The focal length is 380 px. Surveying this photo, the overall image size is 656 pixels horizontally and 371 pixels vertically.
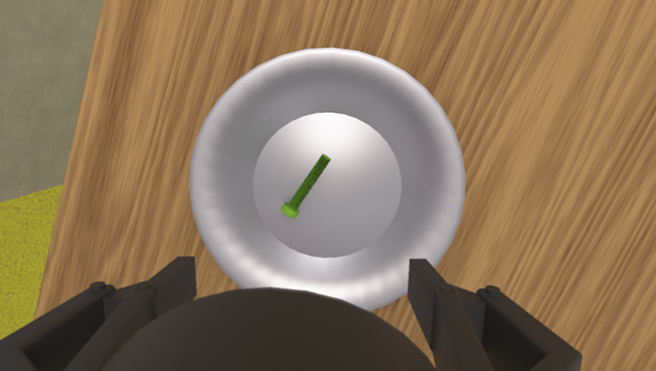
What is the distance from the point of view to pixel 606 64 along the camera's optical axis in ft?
0.83

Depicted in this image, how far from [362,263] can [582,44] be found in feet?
0.68

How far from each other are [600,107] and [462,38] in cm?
10.6

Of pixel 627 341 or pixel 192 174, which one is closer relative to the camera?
pixel 192 174

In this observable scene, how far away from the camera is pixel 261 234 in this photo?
27.5 centimetres

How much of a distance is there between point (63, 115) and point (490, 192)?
811 millimetres

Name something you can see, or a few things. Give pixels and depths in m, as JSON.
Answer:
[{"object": "bolt", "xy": [305, 188], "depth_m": 0.260}, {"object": "plate", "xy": [357, 197], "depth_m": 0.270}]

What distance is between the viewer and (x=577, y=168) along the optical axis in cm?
26.8

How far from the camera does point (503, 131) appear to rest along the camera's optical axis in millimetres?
264

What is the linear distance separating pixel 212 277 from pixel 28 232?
1114 millimetres

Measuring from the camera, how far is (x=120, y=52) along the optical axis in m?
0.26

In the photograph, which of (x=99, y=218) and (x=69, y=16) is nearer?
(x=99, y=218)

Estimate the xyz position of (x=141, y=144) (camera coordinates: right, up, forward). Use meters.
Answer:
(-0.131, 0.029, 0.269)

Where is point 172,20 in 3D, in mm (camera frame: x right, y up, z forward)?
(-103, 109, 252)

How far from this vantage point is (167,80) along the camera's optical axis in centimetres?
26.0

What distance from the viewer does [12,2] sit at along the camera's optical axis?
0.56 meters

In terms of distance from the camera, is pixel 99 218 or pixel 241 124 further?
pixel 99 218

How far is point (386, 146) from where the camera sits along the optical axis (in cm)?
26.3
